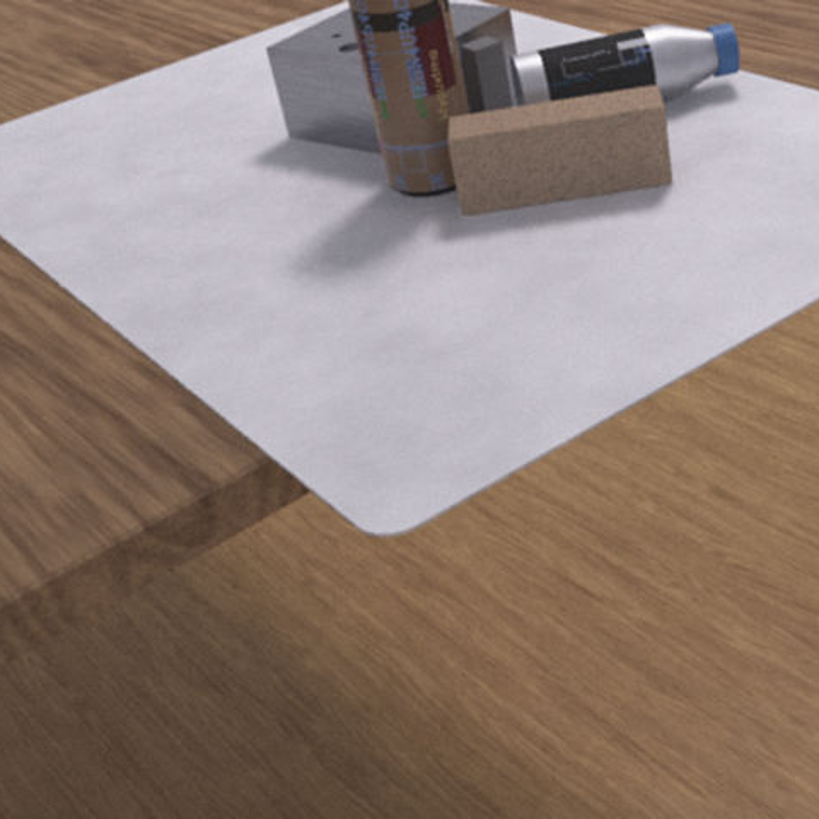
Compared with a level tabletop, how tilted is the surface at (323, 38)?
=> 0 degrees.
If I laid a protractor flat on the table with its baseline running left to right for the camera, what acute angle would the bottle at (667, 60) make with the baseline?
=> 6 degrees.
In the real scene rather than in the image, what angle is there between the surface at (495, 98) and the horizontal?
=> 90 degrees.
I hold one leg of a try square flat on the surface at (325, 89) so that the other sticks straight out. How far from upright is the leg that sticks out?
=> 90 degrees.
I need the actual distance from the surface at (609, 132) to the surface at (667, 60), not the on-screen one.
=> 11.4 centimetres.
